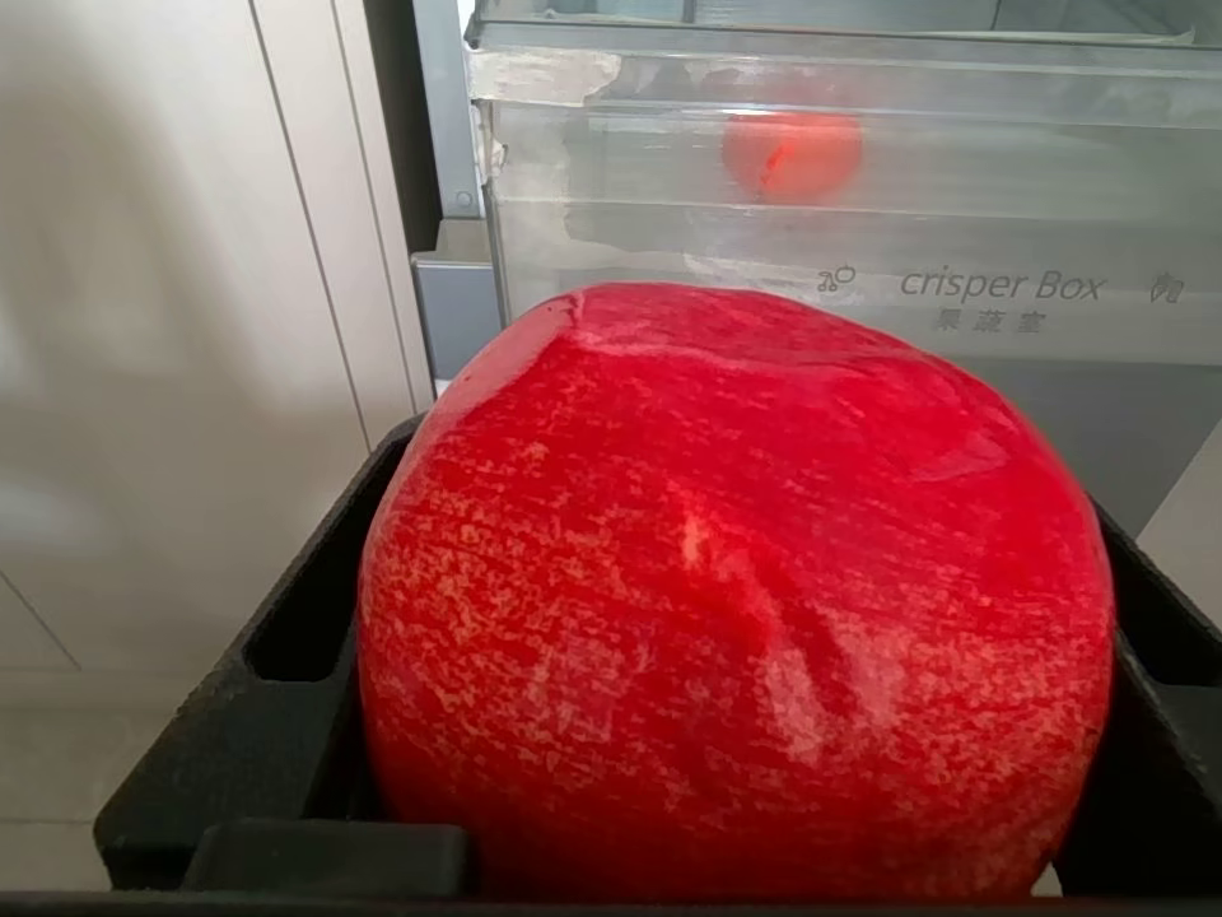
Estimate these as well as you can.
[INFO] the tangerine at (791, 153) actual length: 0.055 m.
